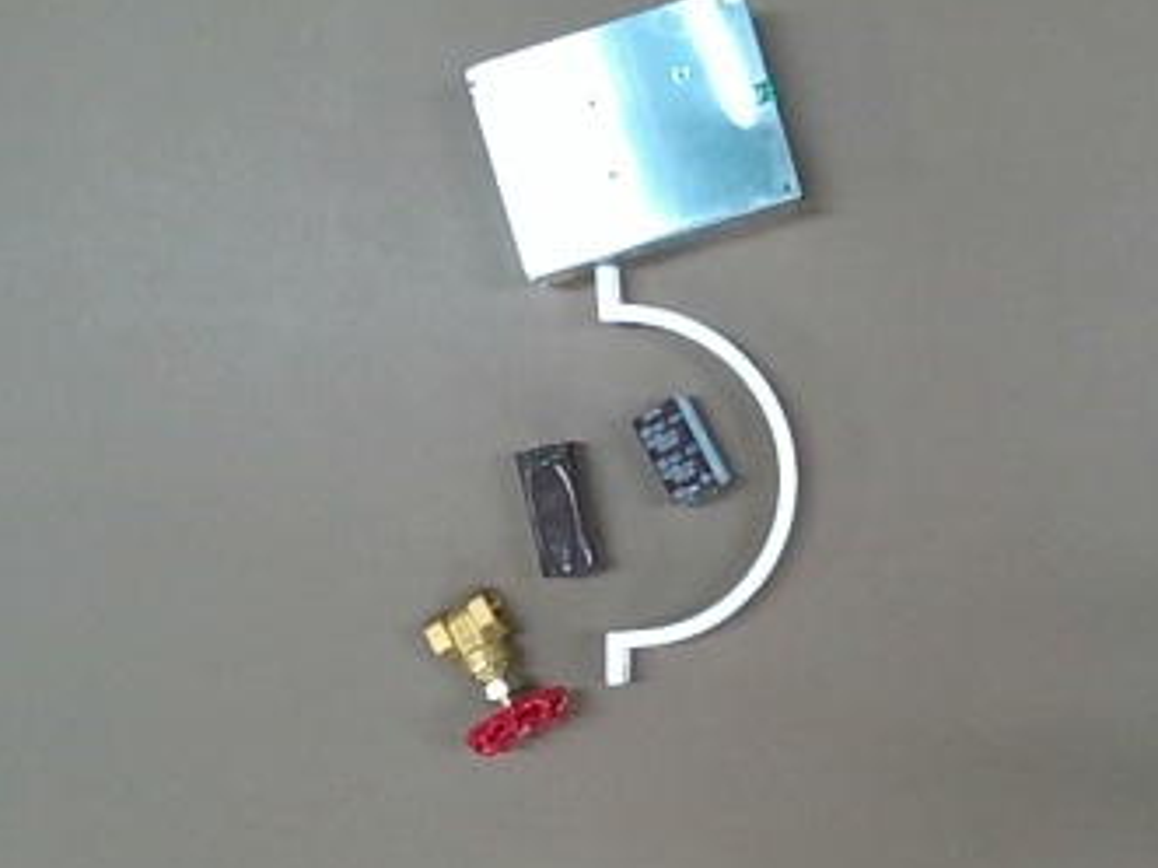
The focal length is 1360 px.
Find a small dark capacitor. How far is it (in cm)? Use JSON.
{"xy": [683, 453], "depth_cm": 63.1}
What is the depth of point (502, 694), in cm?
65.1
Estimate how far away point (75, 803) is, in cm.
68.8
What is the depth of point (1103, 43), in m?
0.631
